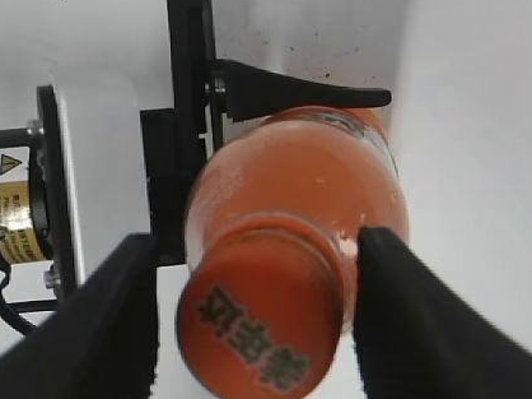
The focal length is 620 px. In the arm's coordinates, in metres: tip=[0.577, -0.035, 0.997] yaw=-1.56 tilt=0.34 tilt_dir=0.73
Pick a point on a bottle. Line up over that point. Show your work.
Bottle: pixel (284, 196)
Where the gripper would land: (258, 275)
Gap right in the picture ≈ 0.003 m
Gap up in the picture ≈ 0.013 m
Picture right, in the arm's axes = (cos(yaw), sin(yaw)) = (cos(-1.56), sin(-1.56)) = (0.011, -1.000)
Picture up, in the arm's axes = (-sin(yaw), cos(yaw)) = (1.000, 0.011)
Move = gap right × picture right + gap up × picture up = 0.003 × (0.011, -1.000) + 0.013 × (1.000, 0.011) = (0.013, -0.003) m
Target = tip + move = (0.577, -0.035) + (0.013, -0.003) = (0.590, -0.038) m
Length of the move = √(0.013² + (-0.003)²) = 0.013 m
Already lined up (within 0.02 m)? 0.013 < 0.02, so yes
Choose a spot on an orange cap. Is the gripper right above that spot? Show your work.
Orange cap: pixel (259, 315)
Where the gripper would land: (258, 275)
Gap right in the picture ≈ 0.005 m
Gap up in the picture ≈ 0.003 m
Picture right, in the arm's axes = (cos(yaw), sin(yaw)) = (cos(-1.56), sin(-1.56)) = (0.011, -1.000)
Picture up, in the arm's axes = (-sin(yaw), cos(yaw)) = (1.000, 0.011)
Move = gap right × picture right + gap up × picture up = 0.005 × (0.011, -1.000) + 0.003 × (1.000, 0.011) = (0.003, -0.005) m
Target = tip + move = (0.577, -0.035) + (0.003, -0.005) = (0.580, -0.040) m
Length of the move = √(0.003² + (-0.005)²) = 0.006 m
Lined up (within 0.02 m)? 0.006 < 0.02, so yes
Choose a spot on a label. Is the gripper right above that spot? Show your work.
Label: pixel (8, 168)
Where the gripper would land: (258, 275)
Gap right in the picture ≈ -0.109 m
Gap up in the picture ≈ -0.001 m
Picture right, in the arm's axes = (cos(yaw), sin(yaw)) = (cos(-1.56), sin(-1.56)) = (0.011, -1.000)
Picture up, in the arm's axes = (-sin(yaw), cos(yaw)) = (1.000, 0.011)
Move = gap right × picture right + gap up × picture up = -0.109 × (0.011, -1.000) + (-0.001) × (1.000, 0.011) = (-0.002, 0.109) m
Target = tip + move = (0.577, -0.035) + (-0.002, 0.109) = (0.575, 0.074) m
Length of the move = √((-0.002)² + 0.109²) = 0.109 m
Lined up (within 0.02 m)? 0.109 ≥ 0.02, so no
